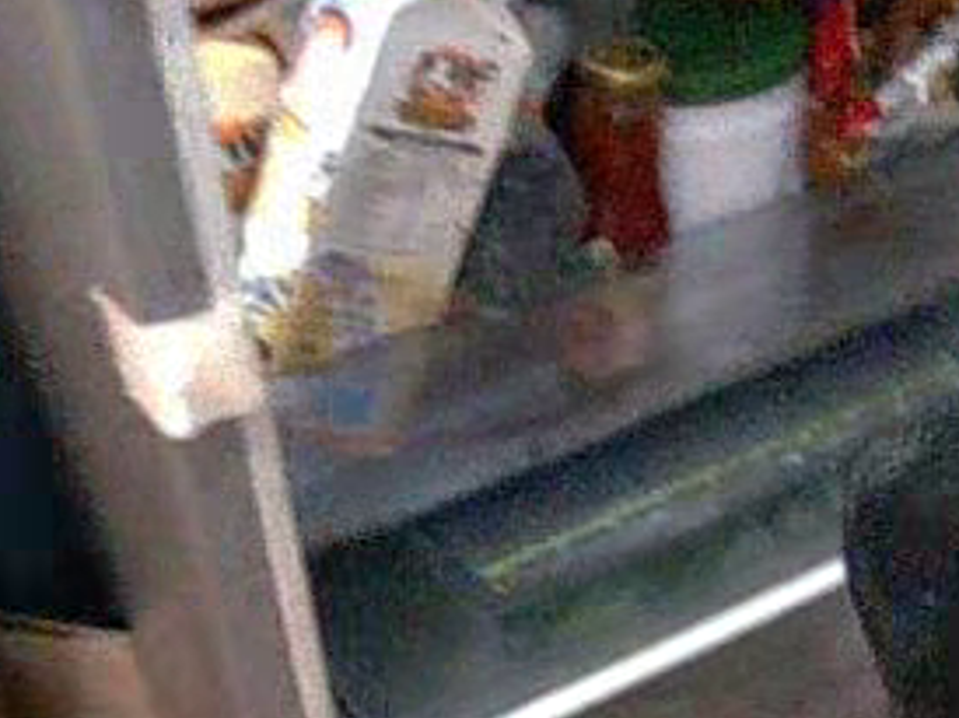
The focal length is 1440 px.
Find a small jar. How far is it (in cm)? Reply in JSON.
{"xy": [617, 113], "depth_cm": 63.4}
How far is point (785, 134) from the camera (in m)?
0.673
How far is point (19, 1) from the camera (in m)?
0.378
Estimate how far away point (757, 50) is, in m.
0.659
